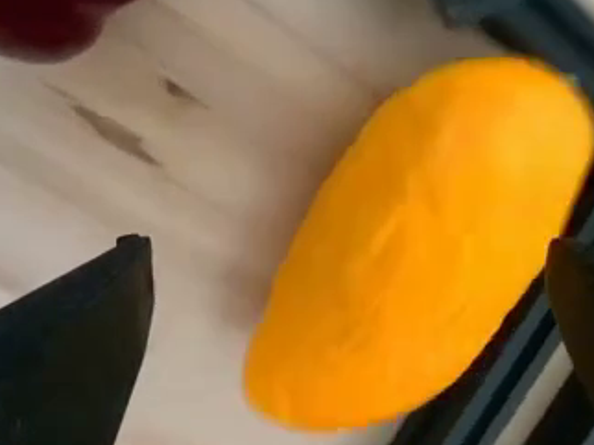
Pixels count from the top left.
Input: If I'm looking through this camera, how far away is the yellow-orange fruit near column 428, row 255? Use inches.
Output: 5.6
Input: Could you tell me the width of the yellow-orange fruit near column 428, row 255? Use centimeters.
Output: 5.9
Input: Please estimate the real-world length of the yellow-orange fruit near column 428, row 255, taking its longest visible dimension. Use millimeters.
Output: 112
